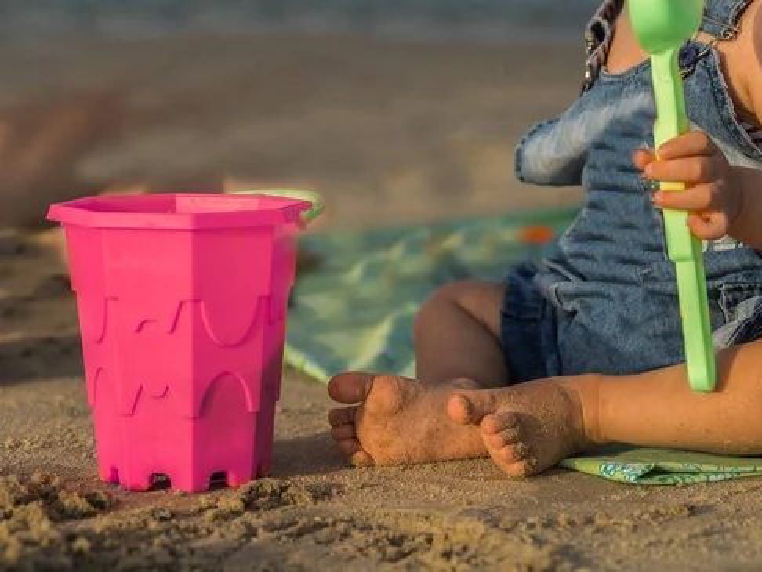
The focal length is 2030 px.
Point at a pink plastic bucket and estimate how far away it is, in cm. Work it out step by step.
Location: (181, 329)
Edges: (181, 195), (184, 489)
Span in pixels = sqrt((184 - 181)^2 + (489 - 195)^2) = 294 px
Real span ≈ 18.0 cm
Distance from the camera = focal length * real span / span in pixels = 2030 * 18.0 / 294 = 124.3 cm
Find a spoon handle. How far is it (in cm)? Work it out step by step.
Location: (679, 229)
Edges: (660, 54), (704, 389)
Span in pixels = sqrt((704 - 660)^2 + (389 - 54)^2) = 338 px
Real span ≈ 20.0 cm
Distance from the camera = focal length * real span / span in pixels = 2030 * 20.0 / 338 = 120.1 cm
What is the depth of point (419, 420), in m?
1.314
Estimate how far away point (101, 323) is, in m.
1.243
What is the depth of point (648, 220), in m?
1.421
